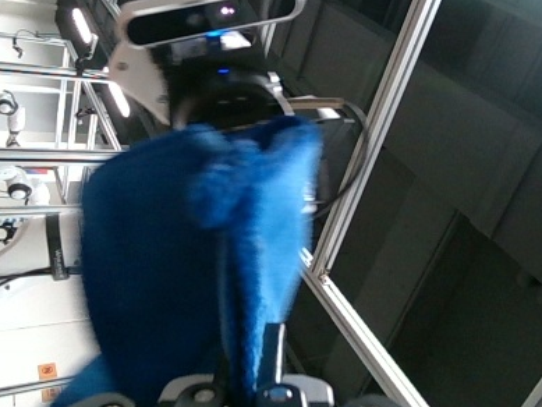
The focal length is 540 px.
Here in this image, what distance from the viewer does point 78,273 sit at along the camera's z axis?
0.171 metres

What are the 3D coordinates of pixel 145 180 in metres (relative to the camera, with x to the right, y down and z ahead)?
(-0.039, -0.007, 0.168)

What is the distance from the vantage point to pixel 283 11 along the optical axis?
349mm

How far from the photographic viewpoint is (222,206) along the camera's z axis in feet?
0.475

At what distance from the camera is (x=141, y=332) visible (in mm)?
165

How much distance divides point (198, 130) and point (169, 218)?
3.0 centimetres

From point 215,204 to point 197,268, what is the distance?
2.7 cm

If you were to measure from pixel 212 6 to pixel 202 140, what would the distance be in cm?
19.1

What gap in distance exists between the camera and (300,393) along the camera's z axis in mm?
121

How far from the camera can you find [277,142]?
187mm

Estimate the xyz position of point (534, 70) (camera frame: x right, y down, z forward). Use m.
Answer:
(1.318, -0.665, 2.611)

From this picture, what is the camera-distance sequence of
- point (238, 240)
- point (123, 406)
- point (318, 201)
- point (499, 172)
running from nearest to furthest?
point (123, 406) < point (238, 240) < point (318, 201) < point (499, 172)

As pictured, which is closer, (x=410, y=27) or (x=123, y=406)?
(x=123, y=406)

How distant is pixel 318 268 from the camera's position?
1.332 metres

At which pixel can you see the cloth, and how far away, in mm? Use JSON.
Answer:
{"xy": [187, 264], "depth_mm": 163}

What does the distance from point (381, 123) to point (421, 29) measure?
0.681ft

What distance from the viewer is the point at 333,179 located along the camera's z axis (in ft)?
1.399

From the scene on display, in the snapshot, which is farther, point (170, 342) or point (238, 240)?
point (170, 342)
